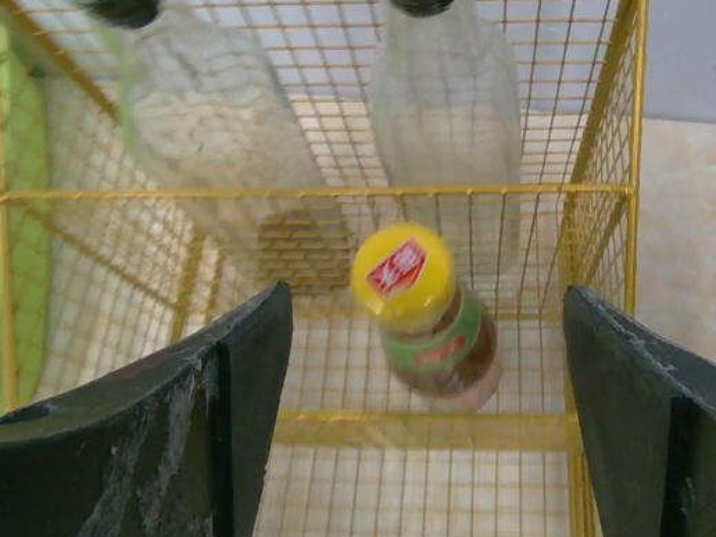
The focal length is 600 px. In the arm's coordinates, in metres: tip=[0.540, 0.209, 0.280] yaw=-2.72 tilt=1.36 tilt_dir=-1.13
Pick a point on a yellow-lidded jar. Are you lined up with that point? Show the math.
Yellow-lidded jar: pixel (428, 312)
Spot straight below the gripper: (453, 394)
Offset right in the image ~ -0.003 m
Offset up in the image ~ 0.011 m
Image right, in the arm's axes = (cos(yaw), sin(yaw)) = (cos(-2.72), sin(-2.72)) = (-0.912, -0.409)
Image up, in the arm's axes = (-sin(yaw), cos(yaw)) = (0.409, -0.912)
Move = offset right * image right + offset up * image up = -0.003 * (-0.912, -0.409) + 0.011 * (0.409, -0.912) = (0.007, -0.009) m
Goal = tip + move = (0.540, 0.209) + (0.007, -0.009) = (0.547, 0.200) m
Length of the move = sqrt(0.007**2 + (-0.009)**2) = 0.011 m
Lined up (within 0.02 m)? 0.011 < 0.02, so yes
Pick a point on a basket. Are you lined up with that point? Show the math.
Basket: pixel (391, 472)
Spot straight below the gripper: (453, 394)
Offset right in the image ~ -0.046 m
Offset up in the image ~ -0.018 m
Image right, in the arm's axes = (cos(yaw), sin(yaw)) = (cos(-2.72), sin(-2.72)) = (-0.912, -0.409)
Image up, in the arm's axes = (-sin(yaw), cos(yaw)) = (0.409, -0.912)
Move = offset right * image right + offset up * image up = -0.046 * (-0.912, -0.409) + (-0.018) * (0.409, -0.912) = (0.035, 0.035) m
Goal = tip + move = (0.540, 0.209) + (0.035, 0.035) = (0.575, 0.244) m
Length of the move = sqrt(0.035**2 + 0.035**2) = 0.049 m
Lined up (within 0.02 m)? 0.049 >= 0.02, so no
